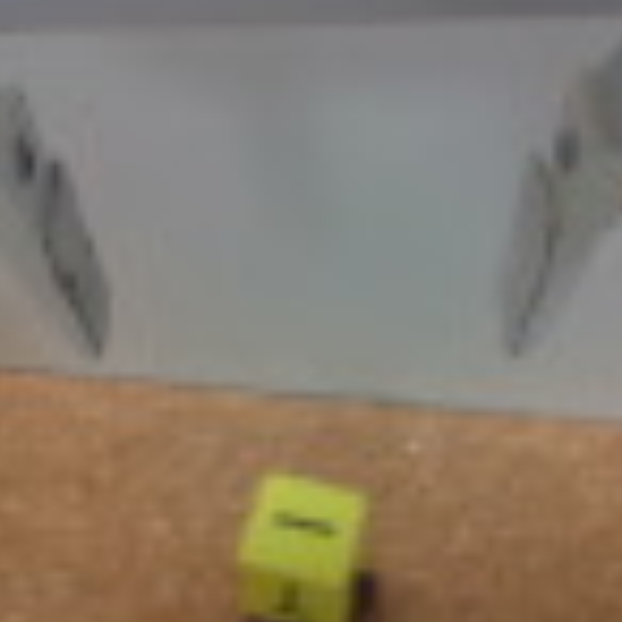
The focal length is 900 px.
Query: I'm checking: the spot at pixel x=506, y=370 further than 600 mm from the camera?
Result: no
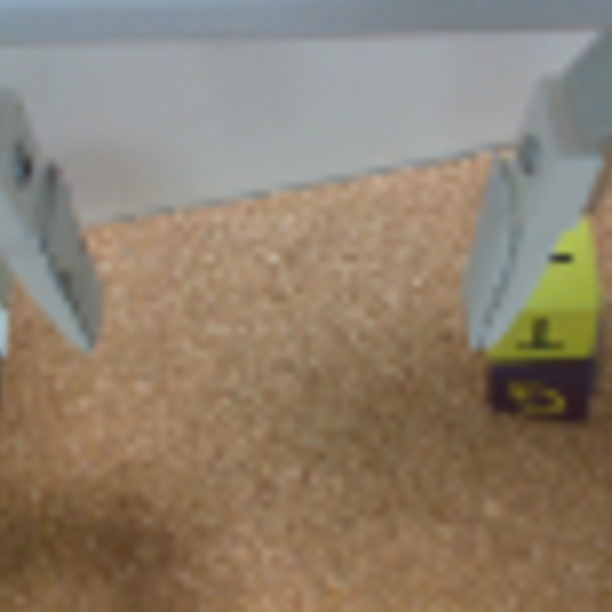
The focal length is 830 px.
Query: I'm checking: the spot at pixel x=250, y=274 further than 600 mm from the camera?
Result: no
